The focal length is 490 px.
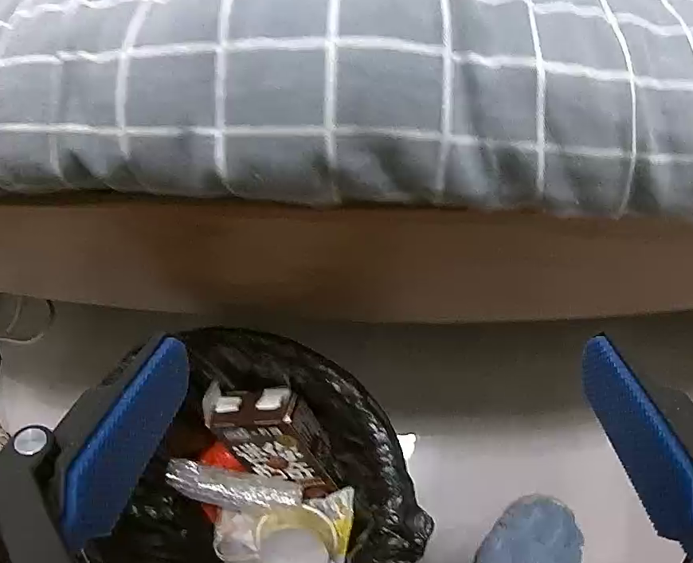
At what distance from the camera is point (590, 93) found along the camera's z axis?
185 millimetres

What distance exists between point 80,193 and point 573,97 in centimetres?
28.4

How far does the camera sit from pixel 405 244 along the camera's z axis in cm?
29.0

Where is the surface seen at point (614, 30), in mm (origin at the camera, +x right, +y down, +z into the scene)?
(130, -118, 189)

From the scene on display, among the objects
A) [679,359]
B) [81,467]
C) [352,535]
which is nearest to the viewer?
[81,467]

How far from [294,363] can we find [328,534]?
192mm

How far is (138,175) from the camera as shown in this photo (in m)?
0.22

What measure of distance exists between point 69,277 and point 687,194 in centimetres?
44.7

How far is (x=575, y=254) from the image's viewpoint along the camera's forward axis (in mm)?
294

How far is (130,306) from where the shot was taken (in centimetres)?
42.1

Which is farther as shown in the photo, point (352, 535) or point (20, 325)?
point (20, 325)

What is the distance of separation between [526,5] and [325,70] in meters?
0.10

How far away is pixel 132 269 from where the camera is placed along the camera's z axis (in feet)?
1.15

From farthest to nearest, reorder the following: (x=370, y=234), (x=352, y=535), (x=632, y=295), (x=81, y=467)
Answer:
(x=352, y=535), (x=632, y=295), (x=370, y=234), (x=81, y=467)

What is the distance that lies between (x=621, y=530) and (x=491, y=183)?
572 mm

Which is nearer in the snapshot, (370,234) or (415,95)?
(415,95)

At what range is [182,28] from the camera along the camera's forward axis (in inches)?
7.60

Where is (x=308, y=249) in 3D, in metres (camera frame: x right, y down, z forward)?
(-0.023, -0.019, 0.302)

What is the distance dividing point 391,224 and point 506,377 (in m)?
0.43

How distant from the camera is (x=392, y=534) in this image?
0.33 m

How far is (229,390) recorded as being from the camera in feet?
1.59

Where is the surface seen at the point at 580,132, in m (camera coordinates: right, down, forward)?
(0.103, -0.063, 0.191)
